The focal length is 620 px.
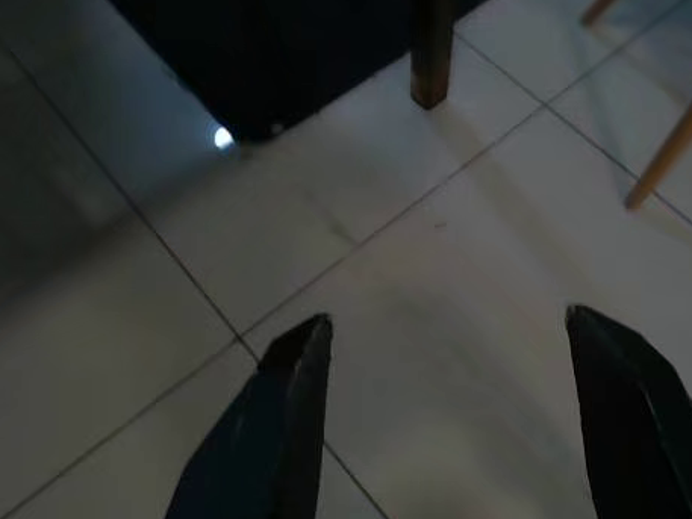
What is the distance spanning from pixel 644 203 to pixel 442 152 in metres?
0.30

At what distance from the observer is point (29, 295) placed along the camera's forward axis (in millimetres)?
864

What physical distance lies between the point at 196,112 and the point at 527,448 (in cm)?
67.0

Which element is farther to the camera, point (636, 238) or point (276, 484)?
point (636, 238)

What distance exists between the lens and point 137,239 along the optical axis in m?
0.88

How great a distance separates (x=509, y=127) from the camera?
0.90m

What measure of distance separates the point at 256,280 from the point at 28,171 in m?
0.38

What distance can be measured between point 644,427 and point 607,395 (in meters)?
0.01

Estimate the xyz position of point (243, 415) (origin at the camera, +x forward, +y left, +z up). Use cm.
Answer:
(8.1, 1.3, -2.0)

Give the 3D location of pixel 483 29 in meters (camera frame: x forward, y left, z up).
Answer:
(0.989, -0.225, 0.376)

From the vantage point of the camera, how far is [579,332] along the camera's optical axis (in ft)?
0.34

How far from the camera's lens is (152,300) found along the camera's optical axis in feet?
2.76

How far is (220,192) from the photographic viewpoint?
2.938 feet

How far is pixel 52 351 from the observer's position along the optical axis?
83.8 centimetres

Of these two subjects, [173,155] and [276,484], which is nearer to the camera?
[276,484]

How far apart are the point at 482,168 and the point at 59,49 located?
69.0 cm

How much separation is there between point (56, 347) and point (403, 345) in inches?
17.76

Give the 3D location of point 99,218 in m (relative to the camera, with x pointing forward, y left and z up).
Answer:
(0.893, 0.342, 0.057)

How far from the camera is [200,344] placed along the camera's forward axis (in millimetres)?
810

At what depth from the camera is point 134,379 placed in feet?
2.64
